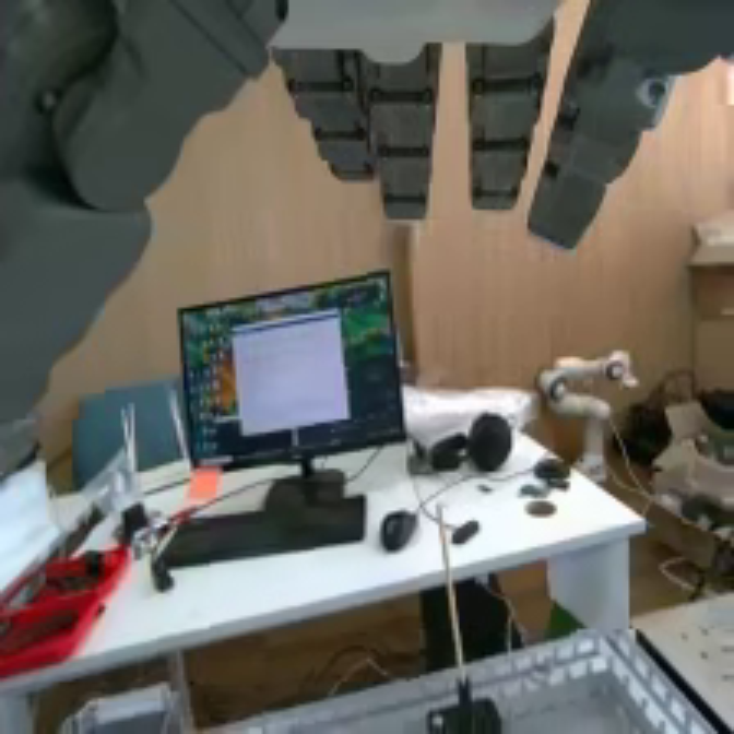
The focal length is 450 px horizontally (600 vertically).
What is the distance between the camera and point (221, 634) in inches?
28.87

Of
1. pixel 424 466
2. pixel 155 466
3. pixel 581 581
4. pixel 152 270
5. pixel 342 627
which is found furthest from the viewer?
pixel 152 270

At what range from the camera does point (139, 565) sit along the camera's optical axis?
94.2 centimetres

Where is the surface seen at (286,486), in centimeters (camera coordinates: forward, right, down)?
(115.0, -21.7, 23.4)

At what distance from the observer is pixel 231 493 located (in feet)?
3.919

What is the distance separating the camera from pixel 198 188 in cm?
256.9

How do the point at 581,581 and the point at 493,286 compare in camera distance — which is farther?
the point at 493,286

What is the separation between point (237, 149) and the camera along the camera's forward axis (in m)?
2.584

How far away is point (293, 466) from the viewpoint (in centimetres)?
128.5

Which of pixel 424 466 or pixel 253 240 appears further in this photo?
pixel 253 240

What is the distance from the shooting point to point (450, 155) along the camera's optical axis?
2525 mm

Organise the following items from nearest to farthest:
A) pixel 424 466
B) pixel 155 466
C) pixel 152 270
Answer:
pixel 424 466 → pixel 155 466 → pixel 152 270

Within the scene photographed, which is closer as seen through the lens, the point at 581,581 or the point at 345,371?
the point at 581,581

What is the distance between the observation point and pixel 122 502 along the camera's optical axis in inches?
44.41

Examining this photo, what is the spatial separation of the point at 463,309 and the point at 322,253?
86.7cm

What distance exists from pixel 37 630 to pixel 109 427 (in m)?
1.758

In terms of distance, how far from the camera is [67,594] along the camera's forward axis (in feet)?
2.788

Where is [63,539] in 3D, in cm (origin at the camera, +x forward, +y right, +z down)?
(114.7, -79.3, 33.8)

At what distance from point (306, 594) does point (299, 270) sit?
206.4 centimetres

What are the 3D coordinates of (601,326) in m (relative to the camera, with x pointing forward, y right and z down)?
(2.786, 1.433, -0.185)

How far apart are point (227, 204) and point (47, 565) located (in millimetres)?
1954

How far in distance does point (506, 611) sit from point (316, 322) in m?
0.710

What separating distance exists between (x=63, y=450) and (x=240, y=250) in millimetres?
1322
